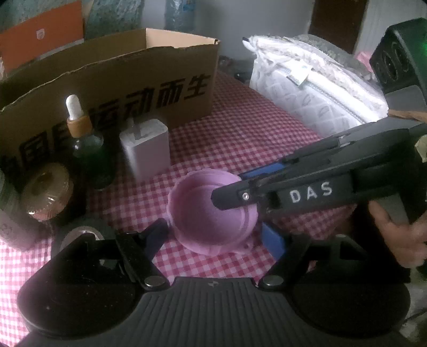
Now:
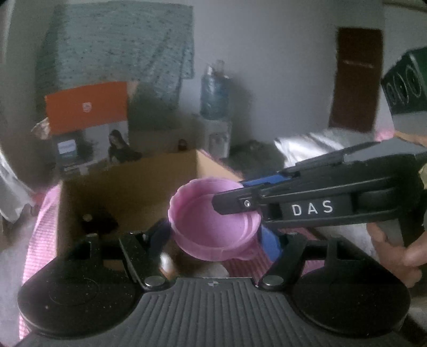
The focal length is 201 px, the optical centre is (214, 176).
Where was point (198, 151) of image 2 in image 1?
[147, 29]
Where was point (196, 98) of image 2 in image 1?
[160, 15]
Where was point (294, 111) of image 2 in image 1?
[267, 30]
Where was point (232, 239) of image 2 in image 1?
moved
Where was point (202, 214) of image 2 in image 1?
moved
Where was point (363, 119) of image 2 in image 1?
[342, 46]
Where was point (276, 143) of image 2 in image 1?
[245, 41]
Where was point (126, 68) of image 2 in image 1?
out of view
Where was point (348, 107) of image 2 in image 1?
[327, 33]
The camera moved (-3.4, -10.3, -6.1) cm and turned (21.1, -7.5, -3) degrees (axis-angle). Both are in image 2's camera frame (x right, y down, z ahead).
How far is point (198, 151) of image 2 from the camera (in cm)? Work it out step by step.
Same point in image 1: (147, 29)
Lens distortion: too large to triangulate
Depth ≈ 44.1 cm
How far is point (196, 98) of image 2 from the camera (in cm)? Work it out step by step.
Same point in image 1: (160, 15)
Lens distortion: too large to triangulate
Depth ≈ 168.4 cm
